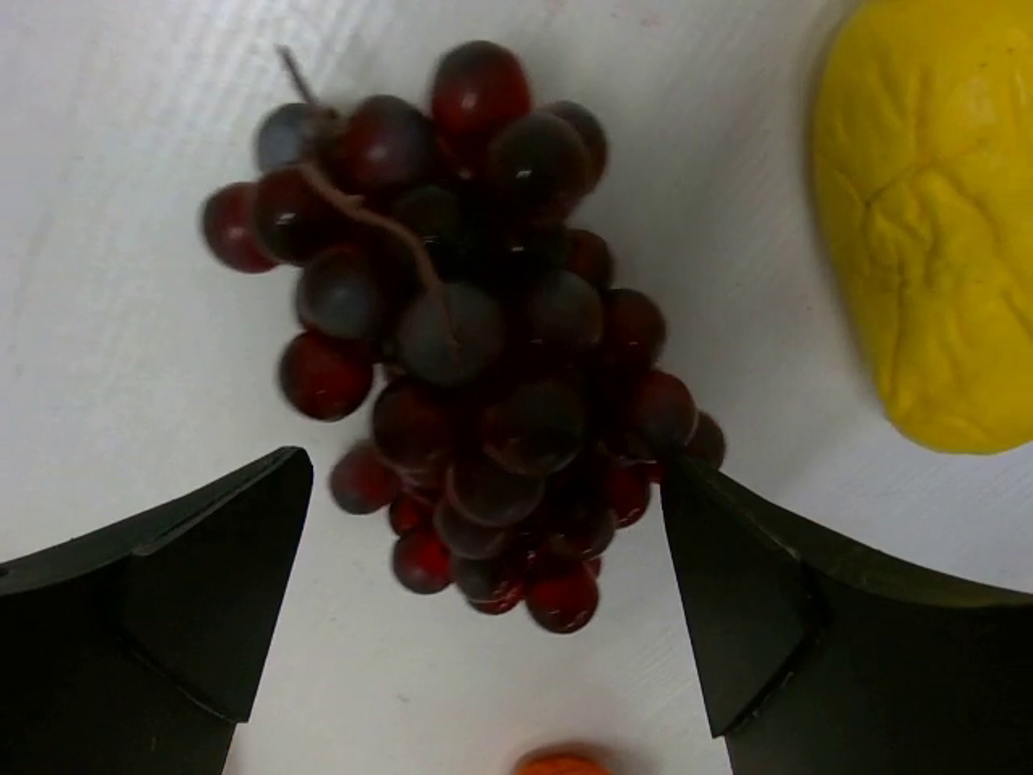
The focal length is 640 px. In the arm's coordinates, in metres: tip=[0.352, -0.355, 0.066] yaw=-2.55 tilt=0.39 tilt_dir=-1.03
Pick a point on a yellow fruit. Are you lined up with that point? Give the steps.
Yellow fruit: at (924, 112)
Going straight down, the gripper lands at: (481, 464)
Error right in the image ≈ 0.086 m
Error up in the image ≈ 0.076 m
Image right, in the arm's axes = (cos(yaw), sin(yaw)) = (cos(-2.55), sin(-2.55)) = (-0.830, -0.558)
Image up, in the arm's axes = (-sin(yaw), cos(yaw)) = (0.558, -0.830)
Move = error right * image right + error up * image up = 0.086 * (-0.830, -0.558) + 0.076 * (0.558, -0.830) = (-0.029, -0.111) m
Target = tip + move = (0.352, -0.355) + (-0.029, -0.111) = (0.323, -0.466) m
Distance to move = sqrt((-0.029)^2 + (-0.111)^2) = 0.115 m
Lined up (within 0.02 m)? 0.115 >= 0.02, so no
